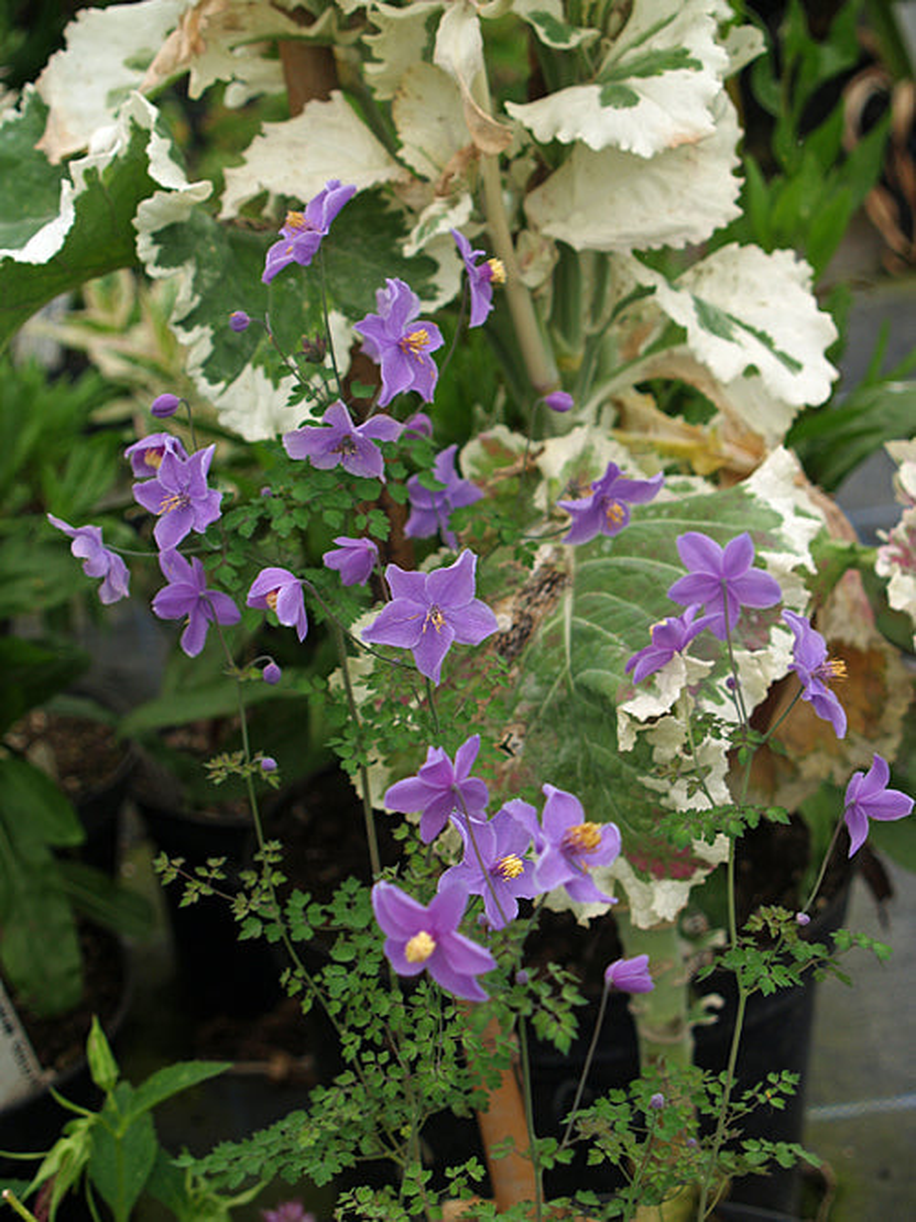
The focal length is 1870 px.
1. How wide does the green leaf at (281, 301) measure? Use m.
~0.078 meters
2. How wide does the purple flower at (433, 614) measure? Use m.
~0.031 meters
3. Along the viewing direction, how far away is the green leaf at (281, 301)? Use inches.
~23.5 inches
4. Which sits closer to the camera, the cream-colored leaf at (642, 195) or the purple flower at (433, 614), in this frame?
The purple flower
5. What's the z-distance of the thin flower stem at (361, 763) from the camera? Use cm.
~50.1 centimeters
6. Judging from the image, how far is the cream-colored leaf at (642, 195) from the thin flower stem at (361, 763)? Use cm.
~21.9 centimeters
